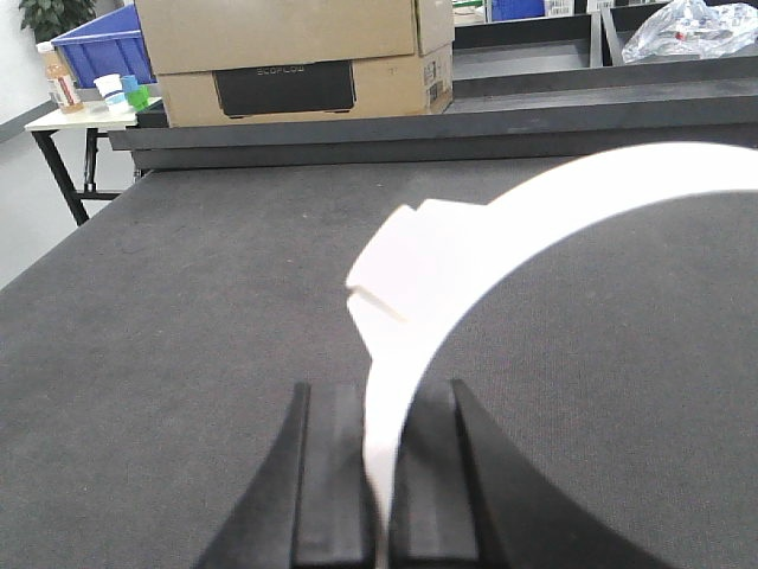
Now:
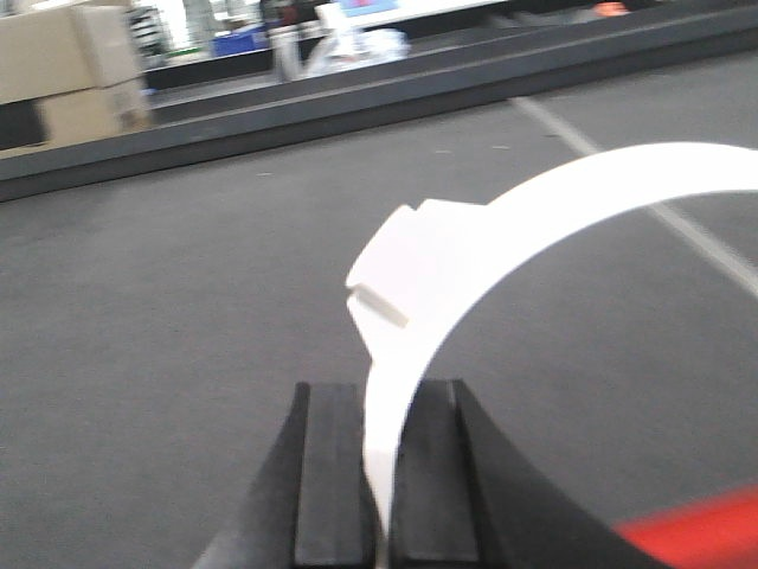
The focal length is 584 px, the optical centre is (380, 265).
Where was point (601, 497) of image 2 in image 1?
[623, 526]
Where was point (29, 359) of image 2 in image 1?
[23, 371]
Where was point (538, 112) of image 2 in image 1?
hidden
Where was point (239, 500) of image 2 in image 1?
hidden
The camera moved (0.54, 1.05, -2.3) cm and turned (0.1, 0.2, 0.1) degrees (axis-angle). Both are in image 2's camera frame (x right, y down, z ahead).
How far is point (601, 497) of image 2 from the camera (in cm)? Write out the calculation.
Match in image 1: (623, 526)
Lens distortion: small
With the camera's turn undone = (623, 526) rotated by (-0.1, -0.2, -0.1) degrees = (621, 526)
Shift in y = 526 − 497 = 29 px
Pixels from centre = 526 − 265 = 261 px
Depth = (focal length × move down − pixels from centre × move ahead) ÷ shift = (584 × 1.05 − 261 × (-2.3)) ÷ 29 = (613.2 − (-600.3)) ÷ 29 = 1213.5 ÷ 29 = 41.8 cm
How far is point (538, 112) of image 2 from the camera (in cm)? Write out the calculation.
Match in image 1: hidden, so can't triangulate
Estimated depth ≈ 102.6 cm
